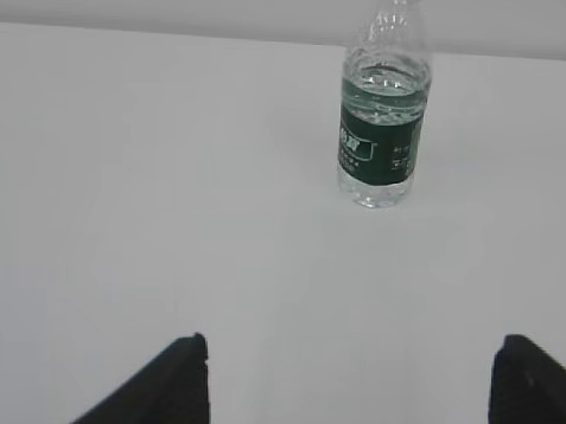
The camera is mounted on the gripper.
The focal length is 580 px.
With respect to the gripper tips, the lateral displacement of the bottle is 3.2 cm to the right.
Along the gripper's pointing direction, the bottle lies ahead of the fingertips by 27.9 cm.
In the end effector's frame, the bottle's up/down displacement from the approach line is 2.1 cm up.
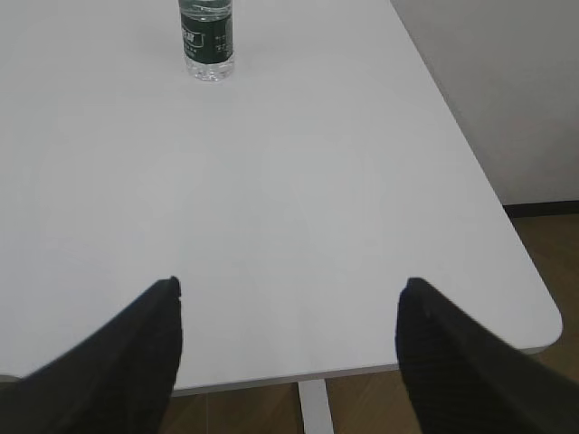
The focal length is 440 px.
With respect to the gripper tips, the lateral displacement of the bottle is 8.1 cm to the left.
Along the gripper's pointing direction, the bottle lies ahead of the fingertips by 43.0 cm.
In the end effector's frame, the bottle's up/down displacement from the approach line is 5.3 cm up.
